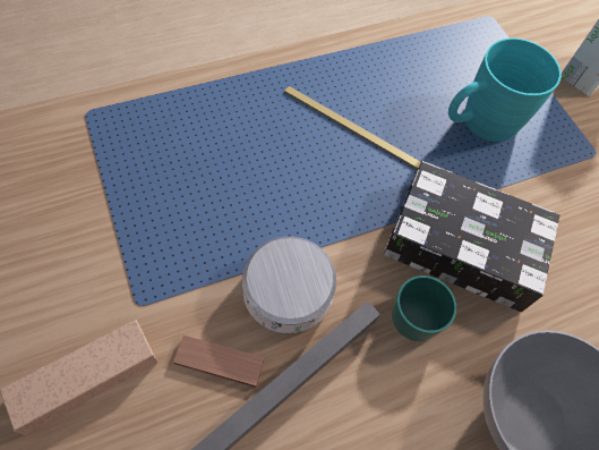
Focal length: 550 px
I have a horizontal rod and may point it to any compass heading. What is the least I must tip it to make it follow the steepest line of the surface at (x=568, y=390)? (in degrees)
42°

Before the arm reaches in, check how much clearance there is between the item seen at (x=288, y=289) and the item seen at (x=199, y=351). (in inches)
1.0 inches

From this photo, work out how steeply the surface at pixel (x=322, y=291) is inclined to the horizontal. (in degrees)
1°

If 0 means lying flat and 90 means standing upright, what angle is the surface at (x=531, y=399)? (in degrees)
0°

